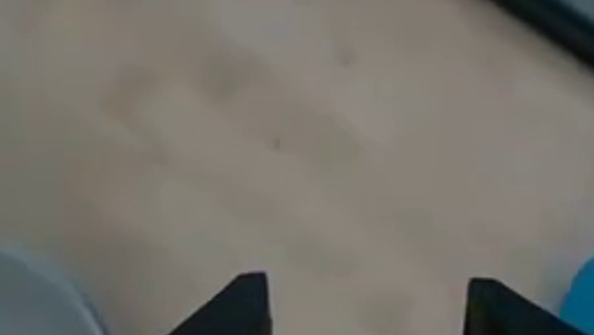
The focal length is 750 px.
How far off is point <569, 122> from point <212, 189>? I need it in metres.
0.222 m

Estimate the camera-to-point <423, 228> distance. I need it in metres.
0.439 m

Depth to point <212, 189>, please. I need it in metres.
0.448 m

